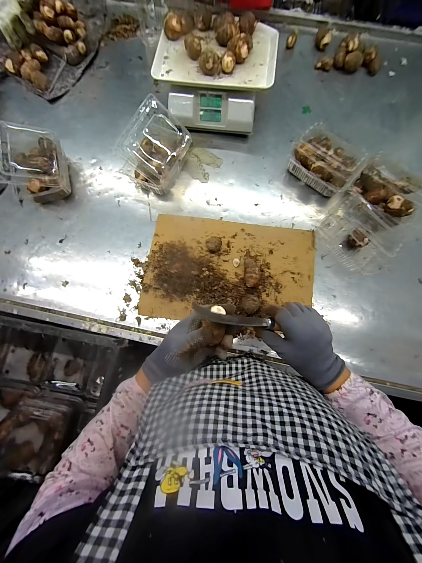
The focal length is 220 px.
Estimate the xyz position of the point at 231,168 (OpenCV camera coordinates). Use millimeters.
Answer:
(58, -316, 622)

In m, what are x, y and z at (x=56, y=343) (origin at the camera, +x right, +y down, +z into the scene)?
(-0.453, 0.182, 0.650)

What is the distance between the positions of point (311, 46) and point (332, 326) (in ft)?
2.967

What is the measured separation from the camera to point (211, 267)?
1.792ft

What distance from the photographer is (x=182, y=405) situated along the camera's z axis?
0.800 feet

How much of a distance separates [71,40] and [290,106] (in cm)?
67.9

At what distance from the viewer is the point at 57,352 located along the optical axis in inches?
25.53

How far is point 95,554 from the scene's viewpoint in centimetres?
14.8

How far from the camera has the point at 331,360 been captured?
32.7cm

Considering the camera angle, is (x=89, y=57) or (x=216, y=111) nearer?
(x=216, y=111)

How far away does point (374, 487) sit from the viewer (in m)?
0.177

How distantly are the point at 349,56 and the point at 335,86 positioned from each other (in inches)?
3.42

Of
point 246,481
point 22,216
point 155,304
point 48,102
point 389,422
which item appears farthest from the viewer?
point 48,102

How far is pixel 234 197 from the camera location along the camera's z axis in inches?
23.80

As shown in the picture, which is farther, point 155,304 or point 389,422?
point 155,304

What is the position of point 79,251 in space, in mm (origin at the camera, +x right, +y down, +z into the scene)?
(-340, -77, 574)

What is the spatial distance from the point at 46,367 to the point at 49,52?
93.4cm

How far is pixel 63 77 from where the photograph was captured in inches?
26.49

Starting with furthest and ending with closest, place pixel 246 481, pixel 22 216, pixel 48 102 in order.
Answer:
pixel 48 102
pixel 22 216
pixel 246 481

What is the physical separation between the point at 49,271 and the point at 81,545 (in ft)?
1.848

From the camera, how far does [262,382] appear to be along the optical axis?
0.945 ft

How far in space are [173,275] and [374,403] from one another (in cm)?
43.0

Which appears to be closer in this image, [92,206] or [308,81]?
[92,206]
